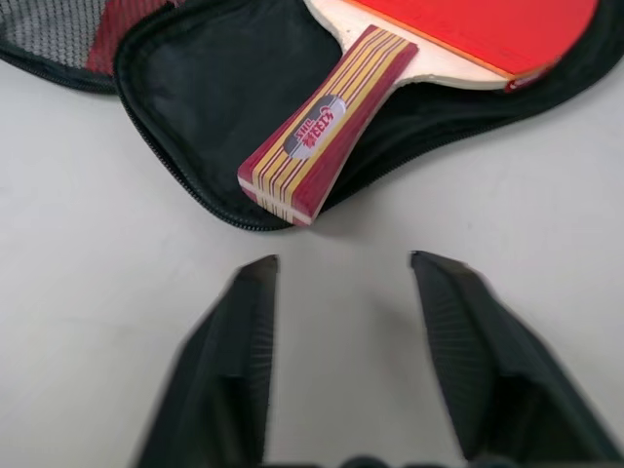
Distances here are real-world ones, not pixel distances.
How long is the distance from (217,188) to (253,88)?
0.181ft

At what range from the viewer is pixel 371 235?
0.156 meters

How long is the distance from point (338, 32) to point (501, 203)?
0.346ft

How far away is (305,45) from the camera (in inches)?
7.51

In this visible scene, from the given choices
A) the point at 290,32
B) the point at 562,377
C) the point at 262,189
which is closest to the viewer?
the point at 562,377

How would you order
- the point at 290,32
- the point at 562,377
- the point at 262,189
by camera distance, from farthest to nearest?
the point at 290,32
the point at 262,189
the point at 562,377

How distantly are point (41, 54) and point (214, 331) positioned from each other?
0.208 metres

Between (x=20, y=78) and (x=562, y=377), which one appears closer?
(x=562, y=377)

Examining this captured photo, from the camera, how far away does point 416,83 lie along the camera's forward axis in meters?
0.176

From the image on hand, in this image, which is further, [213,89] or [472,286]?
[213,89]

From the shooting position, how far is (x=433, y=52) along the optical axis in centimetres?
16.8

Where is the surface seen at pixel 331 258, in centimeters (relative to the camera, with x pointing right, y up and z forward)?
(0.9, -1.0, 15.1)

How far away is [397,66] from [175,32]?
0.374 ft

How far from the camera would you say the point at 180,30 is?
0.193m

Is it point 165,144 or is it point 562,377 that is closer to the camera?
point 562,377

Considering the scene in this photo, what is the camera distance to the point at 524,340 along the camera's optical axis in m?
0.067

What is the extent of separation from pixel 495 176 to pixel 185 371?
0.150 meters

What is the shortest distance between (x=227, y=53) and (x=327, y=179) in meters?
0.098

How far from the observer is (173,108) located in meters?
0.177

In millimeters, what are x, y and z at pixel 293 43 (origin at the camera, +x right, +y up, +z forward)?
(-7, 96, 192)

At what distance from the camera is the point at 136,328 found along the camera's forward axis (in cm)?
14.9

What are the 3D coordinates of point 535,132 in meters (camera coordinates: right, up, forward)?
(0.105, 0.047, 0.174)

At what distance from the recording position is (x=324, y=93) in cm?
14.8
